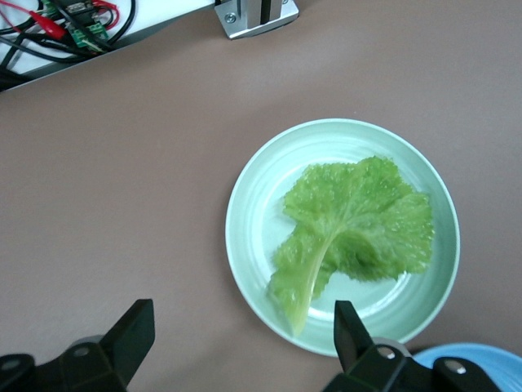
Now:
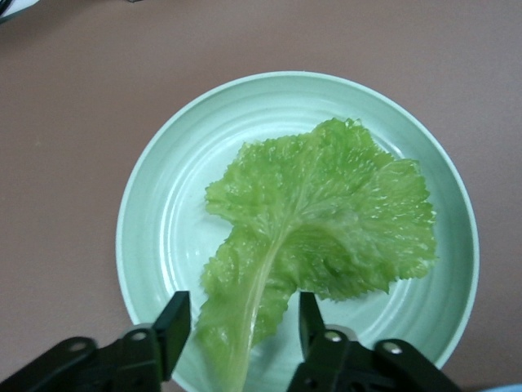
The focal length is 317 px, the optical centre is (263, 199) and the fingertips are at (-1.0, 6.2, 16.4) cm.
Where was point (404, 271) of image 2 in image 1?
[409, 268]
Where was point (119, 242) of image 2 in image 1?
[227, 228]
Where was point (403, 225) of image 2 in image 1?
[412, 238]
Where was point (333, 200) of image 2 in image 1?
[368, 215]
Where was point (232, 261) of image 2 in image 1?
[296, 248]
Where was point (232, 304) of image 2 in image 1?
[297, 276]
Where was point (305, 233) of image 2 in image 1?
[347, 235]
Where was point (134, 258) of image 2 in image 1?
[233, 239]
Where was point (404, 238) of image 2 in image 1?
[411, 247]
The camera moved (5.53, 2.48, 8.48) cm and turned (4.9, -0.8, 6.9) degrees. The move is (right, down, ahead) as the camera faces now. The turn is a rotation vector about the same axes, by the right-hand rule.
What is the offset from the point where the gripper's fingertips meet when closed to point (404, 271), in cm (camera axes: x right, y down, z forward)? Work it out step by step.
Match in image 1: (409, 268)
Lens distortion: small
Without the rotation = (409, 268) rotated by (-4.9, 0.8, -6.9) degrees = (427, 278)
Shift in x = 427 − 404 = 23 px
Pixels from centre = 427 − 263 = 164 px
Depth = (focal length × move right − pixels from centre × move ahead) ÷ shift = (317 × 5.53 − 164 × 8.48) ÷ 23 = (1753.01 − 1390.72) ÷ 23 = 362.29 ÷ 23 = 15.8 cm
Right of the camera = (x − centre x) × depth ÷ focal length = (404 − 263) × 15.8 ÷ 317 = 7.0 cm
Down from the camera = (y − centre y) × depth ÷ focal length = (271 − 199) × 15.8 ÷ 317 = 3.6 cm
Offset = (right, down, depth) − fingertips = (7.0, 3.6, 15.8) − (-1.0, 6.2, 16.4) = (8.0, -2.6, -0.6) cm
Is that point where the fingertips would close? no
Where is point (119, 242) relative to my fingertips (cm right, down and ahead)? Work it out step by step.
Match in image 1: (227, 228)
Lens distortion: small
Without the rotation = (227, 228) rotated by (-4.9, 0.8, -6.9) degrees = (236, 259)
Shift in x = 236 − 119 = 117 px
Pixels from centre = 236 − 263 = -27 px
Depth = (focal length × move right − pixels from centre × move ahead) ÷ shift = (317 × 5.53 − (-27) × 8.48) ÷ 117 = (1753.01 − (-228.96)) ÷ 117 = 1981.97 ÷ 117 = 16.9 cm
Right of the camera = (x − centre x) × depth ÷ focal length = (119 − 263) × 16.9 ÷ 317 = -7.7 cm
Down from the camera = (y − centre y) × depth ÷ focal length = (242 − 199) × 16.9 ÷ 317 = 2.3 cm
Offset = (right, down, depth) − fingertips = (-7.7, 2.3, 16.9) − (-1.0, 6.2, 16.4) = (-6.7, -3.9, 0.5) cm
Is that point where the fingertips would close? no
